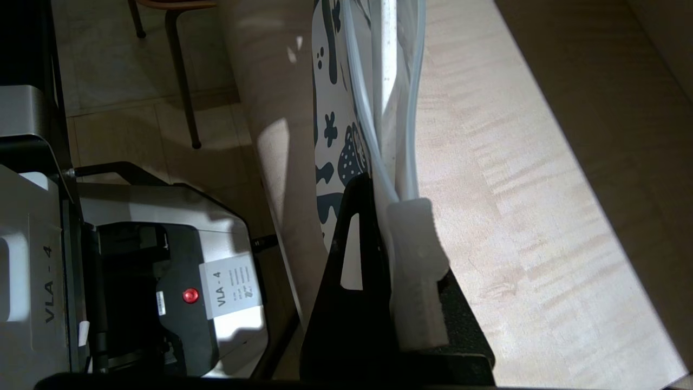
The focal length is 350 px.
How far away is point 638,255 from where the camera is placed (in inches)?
9.52

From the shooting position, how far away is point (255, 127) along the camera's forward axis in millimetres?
237

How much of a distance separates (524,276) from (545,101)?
141 millimetres

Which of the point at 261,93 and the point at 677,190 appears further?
the point at 677,190

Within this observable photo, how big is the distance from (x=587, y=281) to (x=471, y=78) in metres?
0.161

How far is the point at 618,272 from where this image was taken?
0.234 metres

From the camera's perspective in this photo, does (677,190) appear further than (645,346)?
Yes

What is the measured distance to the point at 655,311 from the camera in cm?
23.0

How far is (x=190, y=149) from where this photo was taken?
0.979 m

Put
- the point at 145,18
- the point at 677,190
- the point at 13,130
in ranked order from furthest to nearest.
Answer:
the point at 145,18 > the point at 13,130 > the point at 677,190

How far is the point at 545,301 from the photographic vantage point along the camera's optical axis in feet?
0.707

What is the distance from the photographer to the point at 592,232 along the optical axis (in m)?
0.240

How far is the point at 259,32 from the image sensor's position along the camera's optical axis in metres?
0.242

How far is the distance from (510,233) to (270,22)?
8.52 inches

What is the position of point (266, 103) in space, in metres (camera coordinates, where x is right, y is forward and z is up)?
(-0.055, 0.231, 0.062)

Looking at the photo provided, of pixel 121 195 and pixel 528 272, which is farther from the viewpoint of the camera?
pixel 121 195

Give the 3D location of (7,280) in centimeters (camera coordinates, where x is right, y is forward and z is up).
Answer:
(-24.2, 24.4, -5.9)

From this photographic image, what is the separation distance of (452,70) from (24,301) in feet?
1.151

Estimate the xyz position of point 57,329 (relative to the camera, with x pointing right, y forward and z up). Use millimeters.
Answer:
(-233, 274, -105)

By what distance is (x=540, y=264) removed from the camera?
22.3 centimetres

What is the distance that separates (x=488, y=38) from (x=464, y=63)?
3.8 centimetres

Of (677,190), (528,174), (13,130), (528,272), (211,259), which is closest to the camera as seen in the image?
(528,272)

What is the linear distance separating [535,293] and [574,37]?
0.232m
